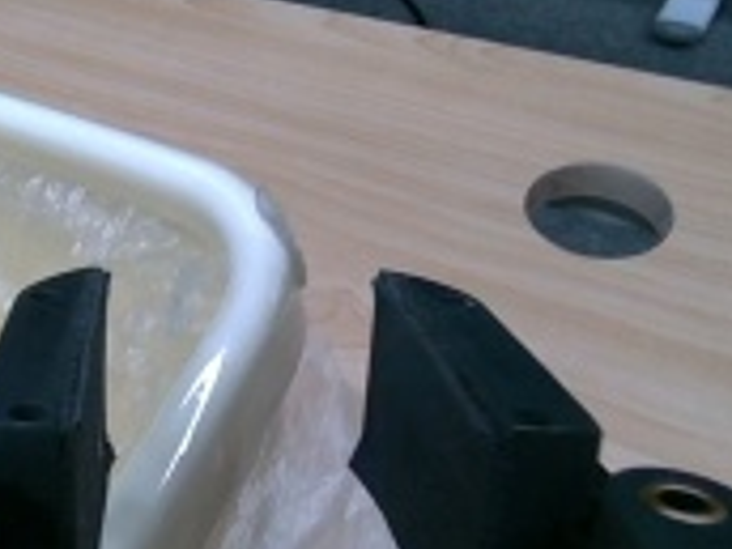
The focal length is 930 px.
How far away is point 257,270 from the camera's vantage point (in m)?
0.140

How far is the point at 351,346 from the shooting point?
0.320 m

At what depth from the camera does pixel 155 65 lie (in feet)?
1.409

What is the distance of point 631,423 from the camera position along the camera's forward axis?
0.301 meters

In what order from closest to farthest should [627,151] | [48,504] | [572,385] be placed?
[48,504], [572,385], [627,151]

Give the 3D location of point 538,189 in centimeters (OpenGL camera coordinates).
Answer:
(6.2, 3.2, -37.3)

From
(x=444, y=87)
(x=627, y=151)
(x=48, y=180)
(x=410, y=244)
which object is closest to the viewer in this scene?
(x=48, y=180)

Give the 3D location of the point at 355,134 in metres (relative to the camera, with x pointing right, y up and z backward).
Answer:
(-0.006, 0.058, -0.393)

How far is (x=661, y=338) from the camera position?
0.323m

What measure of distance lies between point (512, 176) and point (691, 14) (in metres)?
1.239

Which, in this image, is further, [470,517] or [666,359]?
[666,359]

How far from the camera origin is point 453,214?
1.184 feet

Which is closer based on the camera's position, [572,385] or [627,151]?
[572,385]

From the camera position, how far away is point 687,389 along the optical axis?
1.016 feet

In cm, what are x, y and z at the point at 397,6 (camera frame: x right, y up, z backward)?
(4.6, 44.7, -159.4)

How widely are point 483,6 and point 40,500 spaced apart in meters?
1.599

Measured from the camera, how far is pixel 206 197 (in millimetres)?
154

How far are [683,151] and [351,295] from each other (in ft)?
0.467

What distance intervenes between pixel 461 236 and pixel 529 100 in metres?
0.085

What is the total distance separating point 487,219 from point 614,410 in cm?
8.9

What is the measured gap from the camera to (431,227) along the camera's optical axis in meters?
0.357

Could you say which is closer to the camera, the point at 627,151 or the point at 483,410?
the point at 483,410
